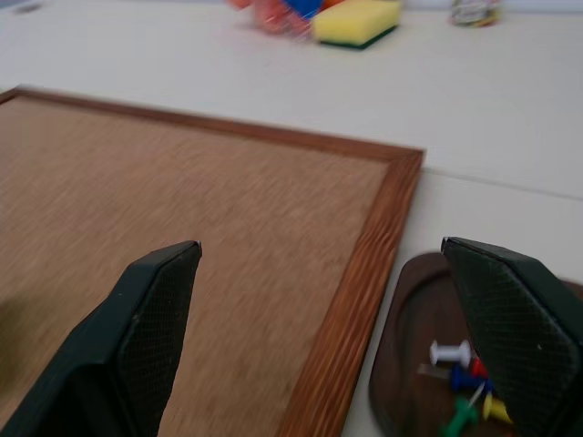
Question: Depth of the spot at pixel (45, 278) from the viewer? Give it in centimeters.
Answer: About 19.9 centimeters

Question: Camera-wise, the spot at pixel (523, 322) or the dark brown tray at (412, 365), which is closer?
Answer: The spot at pixel (523, 322)

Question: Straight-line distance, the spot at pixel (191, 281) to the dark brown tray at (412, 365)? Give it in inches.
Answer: About 4.1 inches

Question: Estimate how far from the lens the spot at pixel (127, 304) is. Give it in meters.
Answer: About 0.065 meters

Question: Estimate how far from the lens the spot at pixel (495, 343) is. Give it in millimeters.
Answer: About 78 millimeters

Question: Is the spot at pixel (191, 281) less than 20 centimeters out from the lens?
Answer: Yes

